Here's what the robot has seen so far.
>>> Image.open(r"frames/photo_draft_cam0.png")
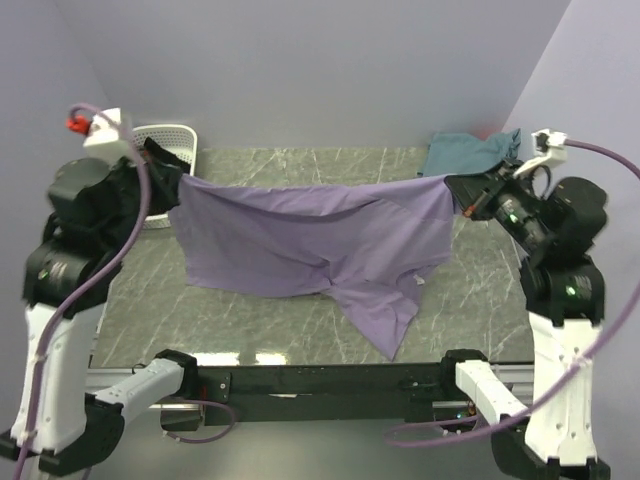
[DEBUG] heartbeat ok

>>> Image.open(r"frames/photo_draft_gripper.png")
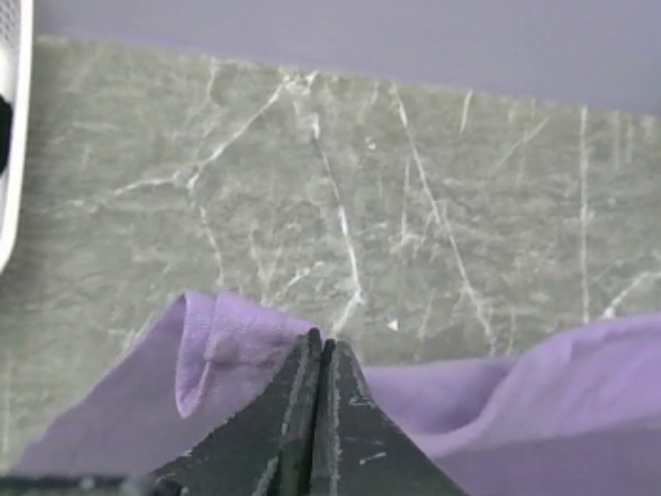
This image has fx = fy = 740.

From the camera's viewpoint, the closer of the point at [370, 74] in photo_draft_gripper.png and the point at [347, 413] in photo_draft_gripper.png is the point at [347, 413] in photo_draft_gripper.png.
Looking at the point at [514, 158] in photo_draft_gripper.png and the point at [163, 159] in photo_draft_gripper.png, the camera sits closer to the point at [163, 159] in photo_draft_gripper.png.
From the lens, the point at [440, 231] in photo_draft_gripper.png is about 0.73 metres away.
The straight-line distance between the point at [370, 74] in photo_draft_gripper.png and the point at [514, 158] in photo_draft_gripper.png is 0.18 metres.
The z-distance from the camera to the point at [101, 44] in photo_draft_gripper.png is 0.73 metres.
